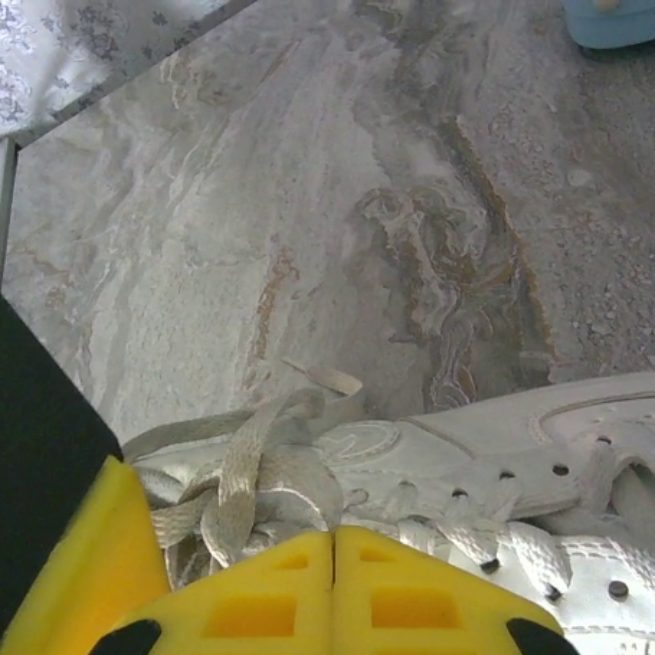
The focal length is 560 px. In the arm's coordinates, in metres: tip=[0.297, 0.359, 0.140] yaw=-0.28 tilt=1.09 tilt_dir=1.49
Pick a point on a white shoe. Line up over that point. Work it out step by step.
White shoe: at (621, 500)
Where the gripper would land: (465, 644)
Offset right in the picture ≈ 0.052 m
Offset up in the picture ≈ 0.019 m
Picture right, in the arm's axes = (cos(yaw), sin(yaw)) = (cos(-0.28), sin(-0.28)) = (0.961, -0.276)
Picture up, in the arm's axes = (-sin(yaw), cos(yaw)) = (0.276, 0.961)
Move = offset right × picture right + offset up × picture up = 0.052 × (0.961, -0.276) + 0.019 × (0.276, 0.961) = (0.055, 0.004) m
New position = tip + move = (0.297, 0.359) + (0.055, 0.004) = (0.352, 0.363) m
Distance to move = √(0.055² + 0.004²) = 0.055 m
Lined up to begin with (within 0.02 m)? 0.055 ≥ 0.02, so no
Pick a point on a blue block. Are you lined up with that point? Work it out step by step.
Blue block: at (631, 25)
Where the gripper would land: (465, 644)
Offset right in the picture ≈ 0.124 m
Offset up in the picture ≈ 0.249 m
Picture right, in the arm's axes = (cos(yaw), sin(yaw)) = (cos(-0.28), sin(-0.28)) = (0.961, -0.276)
Picture up, in the arm's axes = (-sin(yaw), cos(yaw)) = (0.276, 0.961)
Move = offset right × picture right + offset up × picture up = 0.124 × (0.961, -0.276) + 0.249 × (0.276, 0.961) = (0.188, 0.205) m
New position = tip + move = (0.297, 0.359) + (0.188, 0.205) = (0.485, 0.564) m
Distance to move = √(0.188² + 0.205²) = 0.278 m
Lined up (within 0.02 m)? 0.278 ≥ 0.02, so no
